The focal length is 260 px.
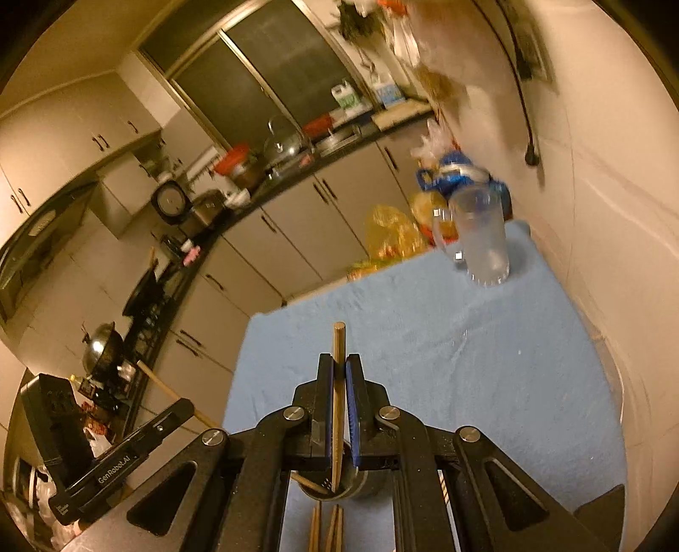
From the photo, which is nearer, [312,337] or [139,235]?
[312,337]

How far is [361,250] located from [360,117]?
35.47 inches

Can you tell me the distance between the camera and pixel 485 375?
1.000 ft

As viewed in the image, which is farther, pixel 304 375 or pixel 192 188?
pixel 192 188

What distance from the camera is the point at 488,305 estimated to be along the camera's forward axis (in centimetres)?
36.7

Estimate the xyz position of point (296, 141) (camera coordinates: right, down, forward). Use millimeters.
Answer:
(-274, -1079, 1611)

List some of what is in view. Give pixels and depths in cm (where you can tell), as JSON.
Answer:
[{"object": "holder", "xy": [346, 488], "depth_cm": 22.6}, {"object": "clear plastic mug", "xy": [484, 238]}]

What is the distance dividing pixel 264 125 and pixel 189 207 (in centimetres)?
79.4

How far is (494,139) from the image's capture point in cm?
55.4

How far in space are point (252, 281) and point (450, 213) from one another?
1.510 m

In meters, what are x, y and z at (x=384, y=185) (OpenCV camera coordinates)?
(0.264, -0.573, 1.289)

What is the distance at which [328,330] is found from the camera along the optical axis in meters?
0.523

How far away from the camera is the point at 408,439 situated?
0.067m

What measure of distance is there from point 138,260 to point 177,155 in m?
0.875

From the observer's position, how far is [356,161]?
120.0 centimetres

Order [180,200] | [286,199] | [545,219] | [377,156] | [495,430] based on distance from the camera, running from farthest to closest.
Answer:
[180,200]
[286,199]
[377,156]
[545,219]
[495,430]

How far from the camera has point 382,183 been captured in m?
1.282

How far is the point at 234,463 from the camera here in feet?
0.204
